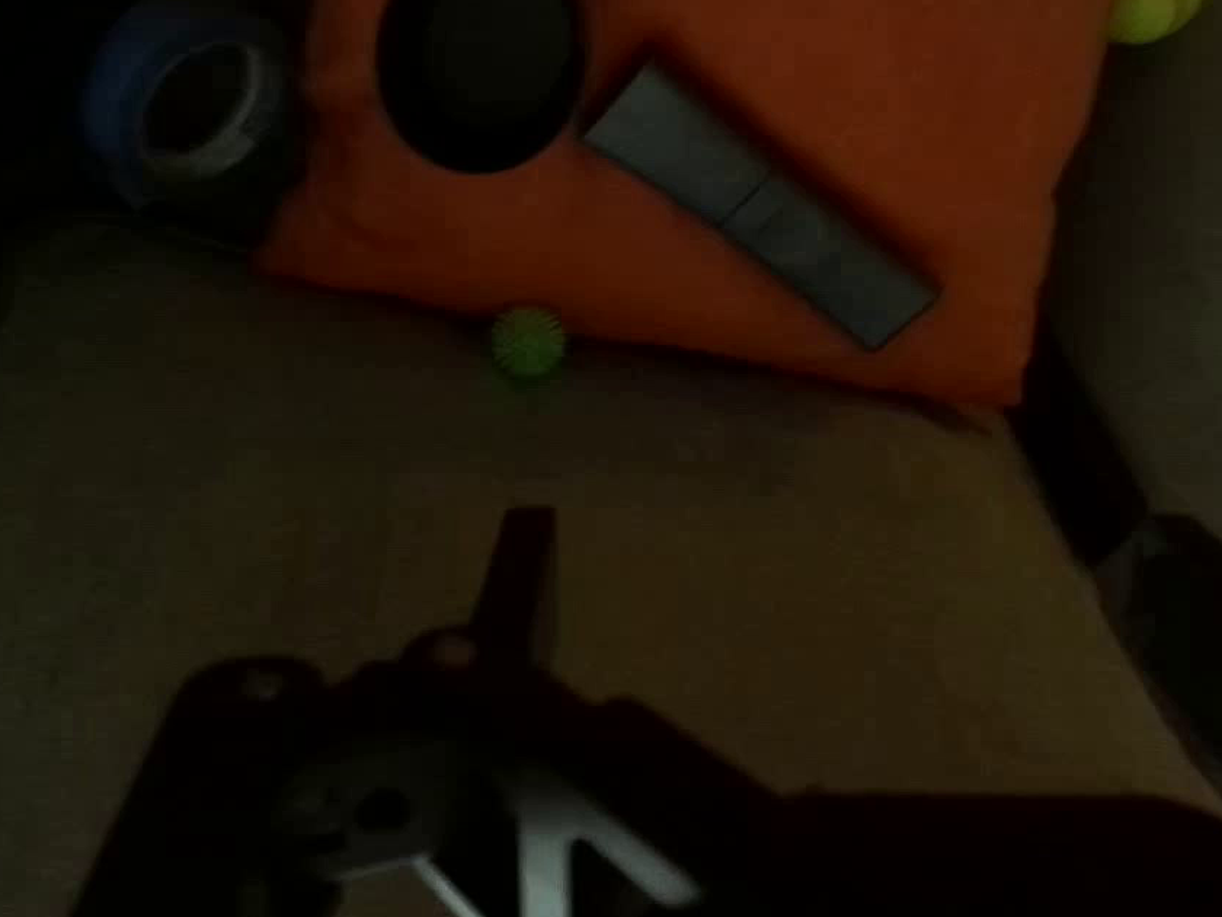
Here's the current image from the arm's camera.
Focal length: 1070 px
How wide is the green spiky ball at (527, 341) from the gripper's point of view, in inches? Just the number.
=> 1.6
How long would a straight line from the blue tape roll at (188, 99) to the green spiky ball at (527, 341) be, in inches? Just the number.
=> 8.4
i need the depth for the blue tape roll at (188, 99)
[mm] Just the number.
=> 549
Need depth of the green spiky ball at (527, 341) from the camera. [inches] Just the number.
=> 21.4
